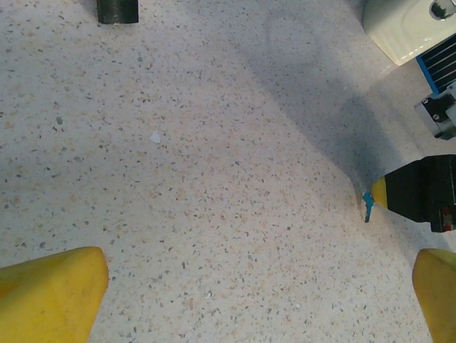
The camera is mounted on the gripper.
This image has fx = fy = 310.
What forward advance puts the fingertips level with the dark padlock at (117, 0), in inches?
7.7 in
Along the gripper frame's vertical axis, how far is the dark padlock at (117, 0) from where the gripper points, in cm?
6.9 cm up
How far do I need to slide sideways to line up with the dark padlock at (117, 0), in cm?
11.1 cm to the left
